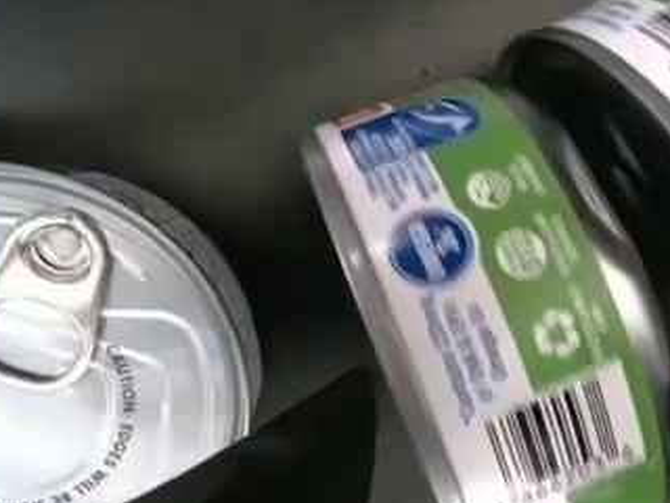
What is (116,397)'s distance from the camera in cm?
13.0

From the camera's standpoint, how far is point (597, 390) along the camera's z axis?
0.079 metres

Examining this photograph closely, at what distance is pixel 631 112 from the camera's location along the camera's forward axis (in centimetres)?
8.5

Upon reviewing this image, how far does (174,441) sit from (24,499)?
2.9cm

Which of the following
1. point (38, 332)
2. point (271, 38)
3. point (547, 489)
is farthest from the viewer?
point (271, 38)

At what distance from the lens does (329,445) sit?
0.259 feet

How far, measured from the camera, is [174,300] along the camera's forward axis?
0.128m

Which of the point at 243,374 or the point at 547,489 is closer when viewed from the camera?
the point at 547,489

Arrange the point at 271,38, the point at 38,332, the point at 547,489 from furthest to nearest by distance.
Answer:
1. the point at 271,38
2. the point at 38,332
3. the point at 547,489

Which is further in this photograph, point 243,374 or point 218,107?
point 218,107

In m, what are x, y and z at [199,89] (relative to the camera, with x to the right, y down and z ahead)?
(-0.028, -0.035, 0.155)

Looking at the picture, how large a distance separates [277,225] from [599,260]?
9.1 centimetres

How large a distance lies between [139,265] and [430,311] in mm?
65

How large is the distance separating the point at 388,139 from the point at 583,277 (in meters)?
0.031

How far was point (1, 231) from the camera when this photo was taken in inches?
4.91

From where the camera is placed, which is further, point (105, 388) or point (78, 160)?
point (78, 160)

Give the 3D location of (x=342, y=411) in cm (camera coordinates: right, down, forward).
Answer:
(0.1, 2.0, 8.7)

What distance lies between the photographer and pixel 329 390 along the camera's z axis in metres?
0.094

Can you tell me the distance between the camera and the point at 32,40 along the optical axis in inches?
6.03

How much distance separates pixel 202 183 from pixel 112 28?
36 millimetres

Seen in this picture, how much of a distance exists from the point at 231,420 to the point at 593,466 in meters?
0.073

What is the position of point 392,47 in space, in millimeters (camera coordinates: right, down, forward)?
(13, -46, 154)

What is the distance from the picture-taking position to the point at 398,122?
0.303 feet
